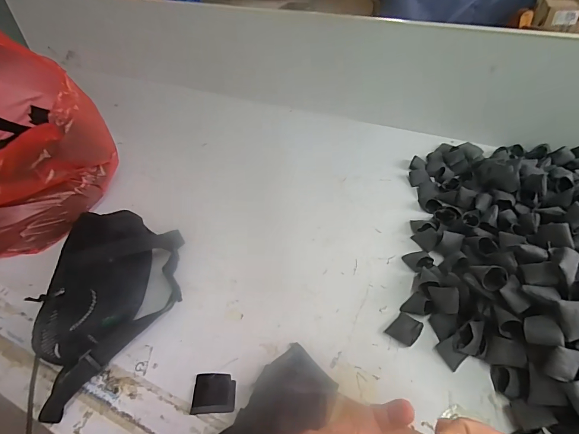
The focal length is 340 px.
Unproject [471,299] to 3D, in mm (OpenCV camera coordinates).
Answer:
(251, 114, 468)

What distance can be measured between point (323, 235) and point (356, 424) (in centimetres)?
41.1

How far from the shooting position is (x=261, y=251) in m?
0.613

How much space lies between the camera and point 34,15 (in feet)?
4.282

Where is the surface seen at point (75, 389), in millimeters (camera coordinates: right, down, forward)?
(-270, 217, 429)

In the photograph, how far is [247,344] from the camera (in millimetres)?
488

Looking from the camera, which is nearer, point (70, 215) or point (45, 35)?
point (70, 215)

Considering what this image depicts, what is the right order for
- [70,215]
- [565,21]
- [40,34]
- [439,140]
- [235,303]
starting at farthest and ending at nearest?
[565,21]
[40,34]
[439,140]
[70,215]
[235,303]

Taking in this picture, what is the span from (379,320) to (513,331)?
0.546ft

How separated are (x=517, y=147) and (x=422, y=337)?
55.5cm

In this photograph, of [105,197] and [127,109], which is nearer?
[105,197]

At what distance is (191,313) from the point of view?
52.3 centimetres

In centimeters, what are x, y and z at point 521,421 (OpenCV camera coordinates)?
(26.3, 23.2, 38.6)

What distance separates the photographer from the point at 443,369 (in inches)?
17.57

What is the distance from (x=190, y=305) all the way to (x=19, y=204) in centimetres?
38.0

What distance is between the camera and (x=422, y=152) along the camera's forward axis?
0.800 metres

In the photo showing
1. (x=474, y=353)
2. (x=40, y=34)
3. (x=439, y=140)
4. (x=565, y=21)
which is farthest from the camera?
(x=565, y=21)

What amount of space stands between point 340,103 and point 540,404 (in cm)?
91.1

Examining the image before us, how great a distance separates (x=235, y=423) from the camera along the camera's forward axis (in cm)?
41.0

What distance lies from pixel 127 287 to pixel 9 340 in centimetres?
19.8

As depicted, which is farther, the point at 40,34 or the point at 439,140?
the point at 40,34

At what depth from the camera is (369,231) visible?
2.087 ft

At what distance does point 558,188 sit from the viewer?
0.615 m
